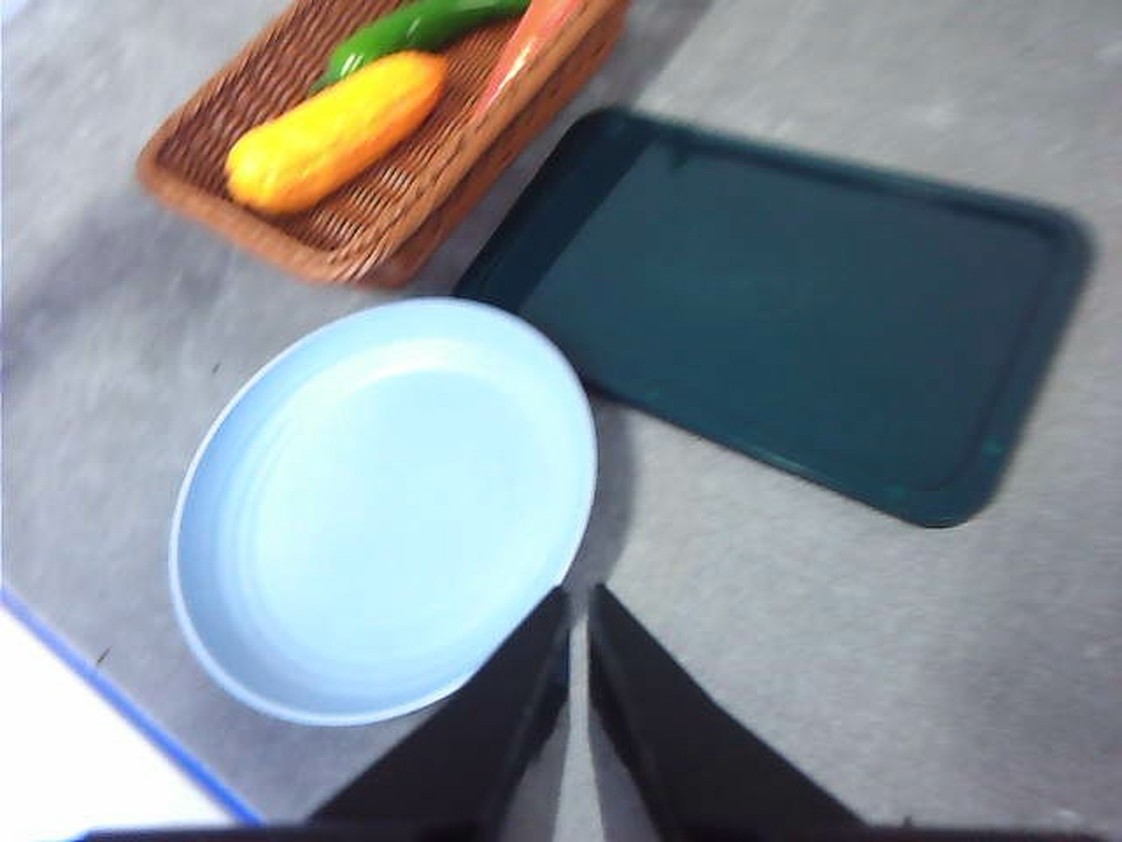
**What is the camera-relative position of the yellow-orange corn, in centimetres, with the axes x right, y up, z forward?**
(-14.4, 14.2, 42.5)

